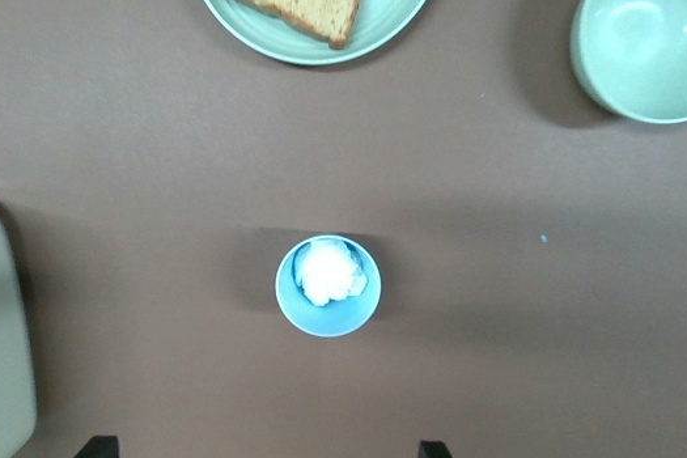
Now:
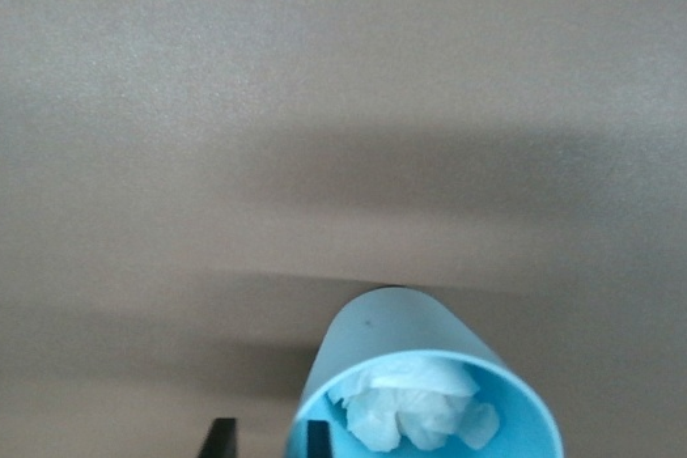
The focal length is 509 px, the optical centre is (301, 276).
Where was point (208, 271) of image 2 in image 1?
[238, 227]
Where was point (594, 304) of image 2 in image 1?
[420, 241]
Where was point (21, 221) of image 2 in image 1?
[150, 204]
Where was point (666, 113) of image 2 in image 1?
[441, 153]
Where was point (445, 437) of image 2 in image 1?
[346, 296]
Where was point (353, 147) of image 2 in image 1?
[305, 169]
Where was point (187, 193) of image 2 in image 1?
[229, 190]
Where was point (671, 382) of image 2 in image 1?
[462, 280]
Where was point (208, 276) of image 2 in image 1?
[238, 230]
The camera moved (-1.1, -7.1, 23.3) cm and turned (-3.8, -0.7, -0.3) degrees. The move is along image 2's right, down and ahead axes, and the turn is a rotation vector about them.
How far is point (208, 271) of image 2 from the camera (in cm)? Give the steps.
Same point in image 1: (238, 227)
Lens distortion: small
Corrected for the turn = (238, 227) rotated by (3.8, 0.7, 0.3) degrees = (244, 192)
Shift in y = 192 - 271 = -79 px
Pixels from centre = 192 - 276 = -84 px
Depth = (focal length × move down - pixels from centre × move ahead) / shift = (509 × (-7.1) - (-84) × 23.3) / (-79) = (-3613.9 - (-1957.2)) / (-79) = -1656.7 / (-79) = 21.0 cm
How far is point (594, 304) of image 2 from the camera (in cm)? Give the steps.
Same point in image 1: (420, 241)
Lens distortion: small
Corrected for the turn = (420, 241) rotated by (3.8, 0.7, 0.3) degrees = (428, 207)
Shift in x = 428 - 594 = -166 px
Pixels from centre = 428 - 301 = 127 px
Depth = (focal length × move right - pixels from centre × move ahead) / shift = (509 × (-1.1) - 127 × 23.3) / (-166) = (-559.9 - 2959.1) / (-166) = -3519 / (-166) = 21.2 cm
